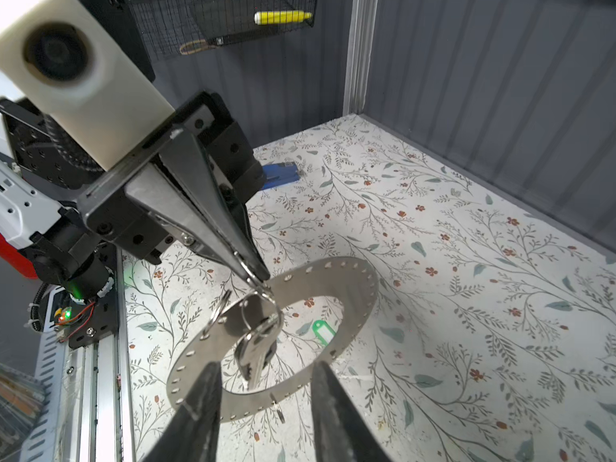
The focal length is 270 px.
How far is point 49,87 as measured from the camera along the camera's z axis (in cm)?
8.4

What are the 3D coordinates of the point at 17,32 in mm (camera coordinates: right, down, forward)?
(-90, -58, 69)

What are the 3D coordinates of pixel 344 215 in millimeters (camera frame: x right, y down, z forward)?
(66, -29, 549)

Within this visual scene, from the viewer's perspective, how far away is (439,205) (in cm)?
56.4

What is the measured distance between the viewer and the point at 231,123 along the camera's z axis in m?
0.16

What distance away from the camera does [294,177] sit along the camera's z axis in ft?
2.03

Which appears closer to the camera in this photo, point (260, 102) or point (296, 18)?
point (296, 18)

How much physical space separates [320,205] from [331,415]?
19.85 inches

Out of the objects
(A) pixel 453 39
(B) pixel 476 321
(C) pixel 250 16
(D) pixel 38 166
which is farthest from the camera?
(A) pixel 453 39

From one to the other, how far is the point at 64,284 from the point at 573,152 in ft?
2.75

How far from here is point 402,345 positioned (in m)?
0.38

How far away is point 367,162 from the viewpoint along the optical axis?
0.67 metres

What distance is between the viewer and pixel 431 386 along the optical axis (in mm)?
353

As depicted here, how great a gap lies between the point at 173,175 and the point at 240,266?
0.06m

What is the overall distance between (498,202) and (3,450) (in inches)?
32.55

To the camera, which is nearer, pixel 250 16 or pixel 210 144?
pixel 210 144

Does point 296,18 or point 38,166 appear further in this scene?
point 296,18

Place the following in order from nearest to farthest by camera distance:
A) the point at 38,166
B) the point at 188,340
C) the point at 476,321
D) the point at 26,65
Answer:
the point at 26,65
the point at 38,166
the point at 188,340
the point at 476,321

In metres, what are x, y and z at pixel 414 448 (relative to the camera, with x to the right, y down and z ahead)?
(0.110, 0.217, 0.313)

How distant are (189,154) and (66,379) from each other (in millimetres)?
414

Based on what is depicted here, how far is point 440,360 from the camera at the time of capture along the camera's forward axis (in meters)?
0.37

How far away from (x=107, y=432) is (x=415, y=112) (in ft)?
2.76

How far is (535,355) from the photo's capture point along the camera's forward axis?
383 millimetres
